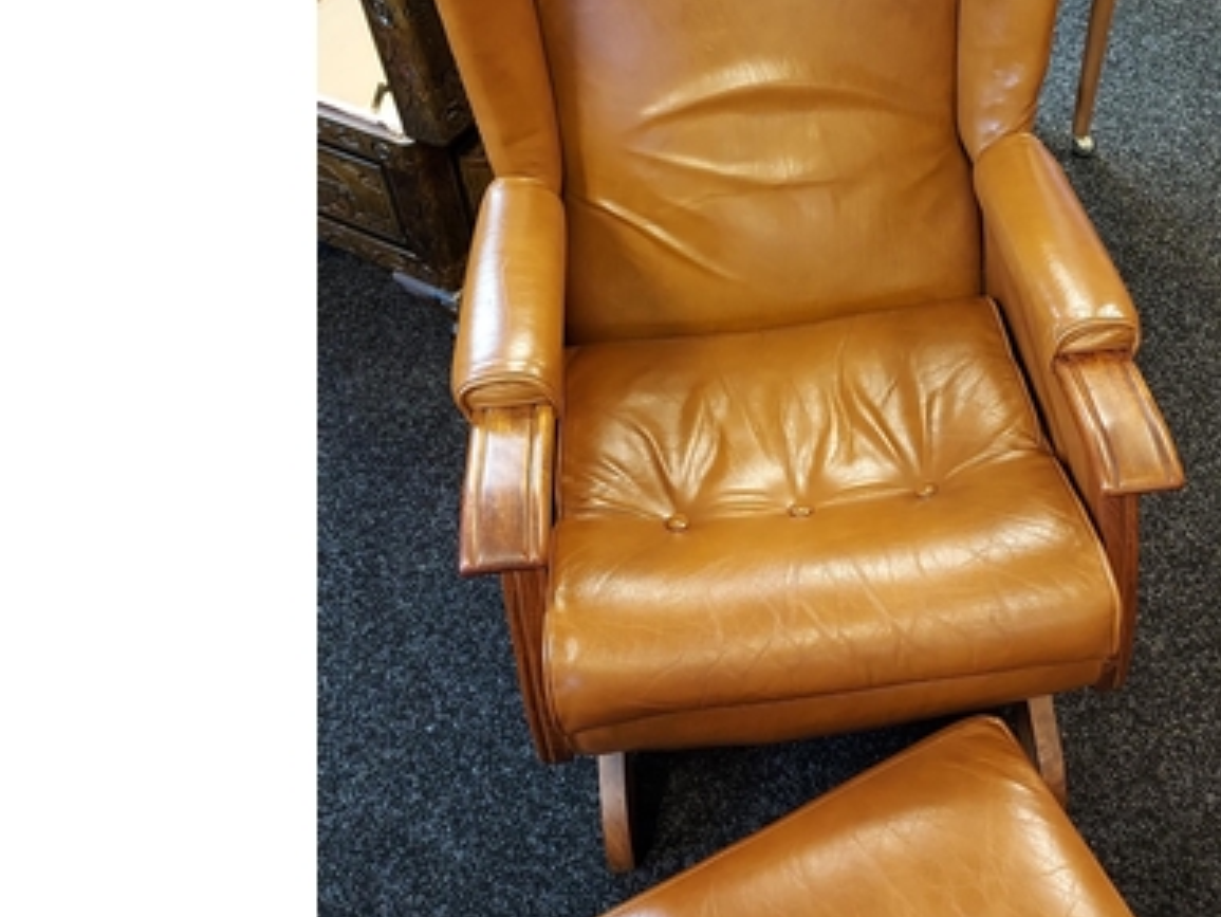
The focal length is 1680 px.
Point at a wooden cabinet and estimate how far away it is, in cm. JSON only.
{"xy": [385, 77], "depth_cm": 216.6}
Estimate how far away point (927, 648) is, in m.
1.586
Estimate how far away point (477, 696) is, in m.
1.987
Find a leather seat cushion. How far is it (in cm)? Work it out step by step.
Position in the image: (813, 534)
Endpoints: (553, 560), (1079, 509)
Apparent size = √((1079 - 553)² + (560 - 509)²) = 528 px
Actual size ≈ 51.8 cm
Depth = focal length · actual size / apparent size = 1680 · 51.8 / 528 = 164.8 cm
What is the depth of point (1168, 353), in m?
2.327
